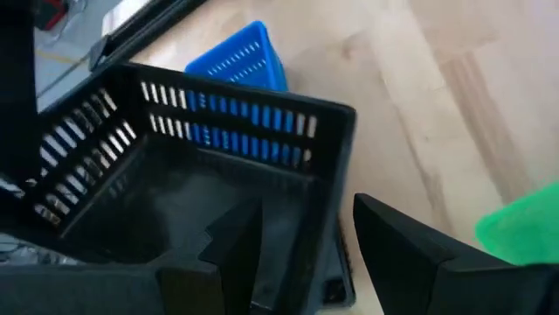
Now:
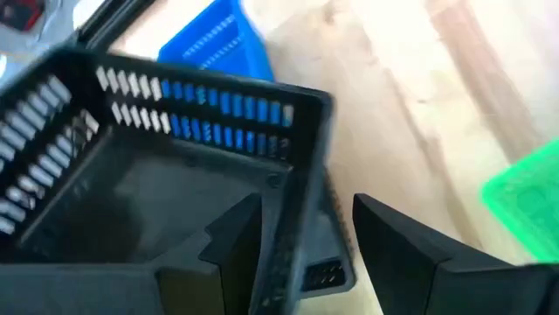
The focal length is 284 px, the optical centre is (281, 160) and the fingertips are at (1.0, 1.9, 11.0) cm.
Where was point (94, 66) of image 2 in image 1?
[137, 82]
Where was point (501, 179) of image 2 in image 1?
[495, 219]
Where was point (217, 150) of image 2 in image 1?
[244, 159]
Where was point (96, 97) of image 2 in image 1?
[137, 108]
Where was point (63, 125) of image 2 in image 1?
[106, 132]
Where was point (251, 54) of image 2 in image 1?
[273, 76]
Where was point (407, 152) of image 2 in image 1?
[410, 184]
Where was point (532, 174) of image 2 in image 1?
[522, 217]
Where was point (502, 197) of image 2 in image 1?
[494, 235]
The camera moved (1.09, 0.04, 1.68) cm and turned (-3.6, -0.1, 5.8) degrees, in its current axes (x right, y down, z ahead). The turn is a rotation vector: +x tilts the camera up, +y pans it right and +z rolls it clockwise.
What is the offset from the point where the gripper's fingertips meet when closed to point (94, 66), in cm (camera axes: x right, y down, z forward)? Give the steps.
In image 1: (137, 82)
Lens distortion: small
Corrected for the turn = (137, 82) rotated by (3.6, 0.1, -5.8) degrees = (127, 78)
Parallax in x = 127 − 94 = 33 px
Pixels from centre = 127 − 281 = -154 px
Depth = (focal length × move right − pixels from centre × move ahead) / parallax = (284 × 1.09 − (-154) × 1.68) / 33 = (309.56 − (-258.72)) / 33 = 568.28 / 33 = 17.2 cm
Right of the camera ≈ -11.5 cm
Down from the camera ≈ -5.7 cm
Offset = (right, down, depth) − fingertips = (-11.5, -5.7, 17.2) − (1.0, 1.9, 11.0) = (-12.5, -7.6, 6.2) cm
Is that point where the fingertips would close? no
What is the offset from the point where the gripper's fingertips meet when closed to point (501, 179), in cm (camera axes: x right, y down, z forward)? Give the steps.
In image 1: (495, 219)
Lens distortion: small
Corrected for the turn = (495, 219) rotated by (3.6, 0.1, -5.8) degrees = (498, 179)
Parallax in x = 498 − 501 = -3 px, too small to triangulate
Depth ≈ 14.7 cm
Right of the camera = (x − centre x) × depth / focal length = (501 − 281) × 14.7 / 284 = 11.4 cm
Down from the camera = (y − centre y) × depth / focal length = (179 − 160) × 14.7 / 284 = 1.0 cm
Offset = (right, down, depth) − fingertips = (11.4, 1.0, 14.7) − (1.0, 1.9, 11.0) = (10.4, -0.9, 3.7) cm
Is that point where the fingertips would close? no
